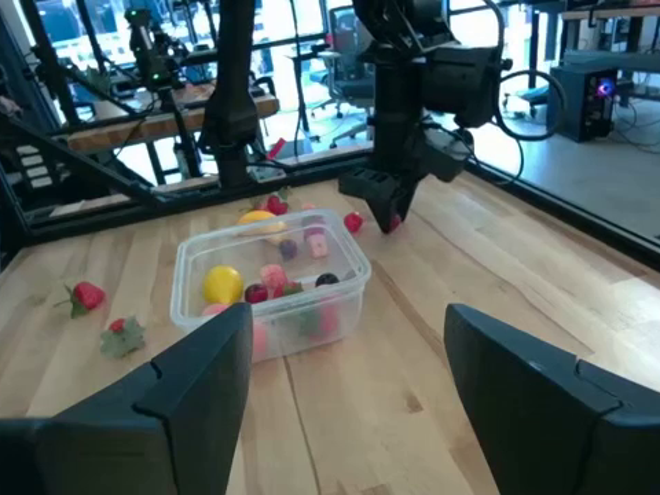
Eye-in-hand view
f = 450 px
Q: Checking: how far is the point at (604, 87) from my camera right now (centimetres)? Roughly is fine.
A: 298
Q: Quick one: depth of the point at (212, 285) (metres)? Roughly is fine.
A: 0.44
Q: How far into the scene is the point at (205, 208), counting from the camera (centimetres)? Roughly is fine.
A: 76
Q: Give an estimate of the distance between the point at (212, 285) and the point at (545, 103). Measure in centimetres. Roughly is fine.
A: 370
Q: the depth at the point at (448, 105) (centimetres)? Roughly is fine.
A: 44
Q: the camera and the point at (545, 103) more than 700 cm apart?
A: nope
